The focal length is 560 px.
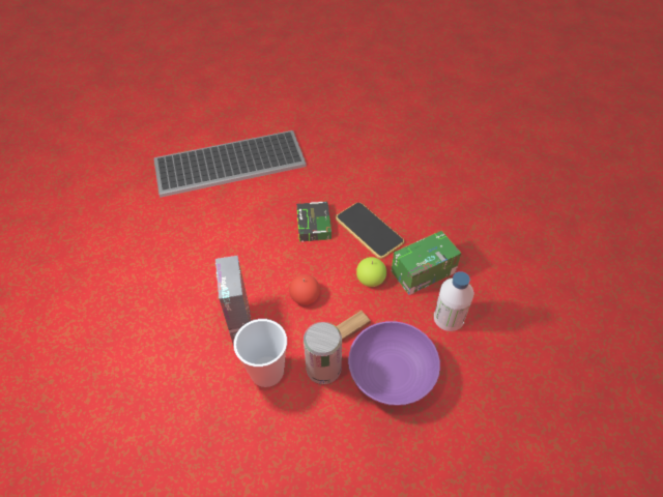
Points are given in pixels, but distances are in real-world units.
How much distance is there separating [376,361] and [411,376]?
0.07 m

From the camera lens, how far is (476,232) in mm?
1248

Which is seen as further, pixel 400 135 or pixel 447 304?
pixel 400 135

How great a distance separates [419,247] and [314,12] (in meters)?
1.06

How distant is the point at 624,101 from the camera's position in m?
1.53

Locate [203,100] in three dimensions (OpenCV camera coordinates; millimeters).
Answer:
(-355, -409, 1541)

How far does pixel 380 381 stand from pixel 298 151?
0.63m

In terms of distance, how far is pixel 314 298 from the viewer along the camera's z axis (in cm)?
110.5

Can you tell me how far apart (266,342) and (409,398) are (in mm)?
277

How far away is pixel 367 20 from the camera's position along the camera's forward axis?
1790mm

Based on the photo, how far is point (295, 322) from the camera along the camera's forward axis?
1.11 m

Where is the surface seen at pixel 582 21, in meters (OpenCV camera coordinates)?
(0.804, -0.728, 1.780)

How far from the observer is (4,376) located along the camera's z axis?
1.04m

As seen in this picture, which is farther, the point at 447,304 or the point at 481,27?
the point at 481,27

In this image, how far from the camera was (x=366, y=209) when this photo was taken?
1280mm

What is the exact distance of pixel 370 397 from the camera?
3.163ft

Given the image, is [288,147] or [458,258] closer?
[458,258]
